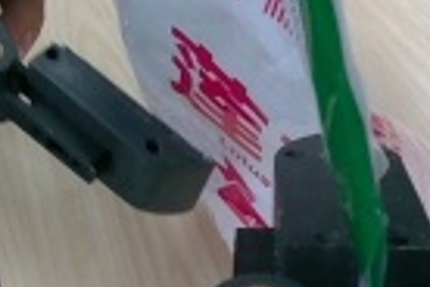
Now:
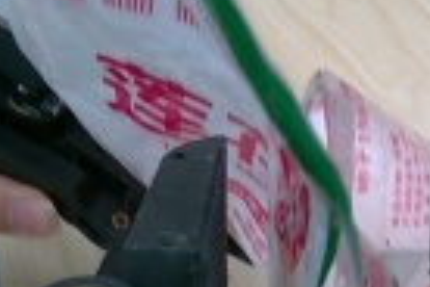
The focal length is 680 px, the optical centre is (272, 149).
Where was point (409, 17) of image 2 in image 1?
out of view
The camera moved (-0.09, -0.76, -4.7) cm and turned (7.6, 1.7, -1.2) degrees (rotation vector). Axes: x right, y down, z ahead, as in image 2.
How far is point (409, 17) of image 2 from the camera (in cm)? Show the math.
Same point in image 1: out of view, so can't triangulate
Depth ≈ 42.7 cm
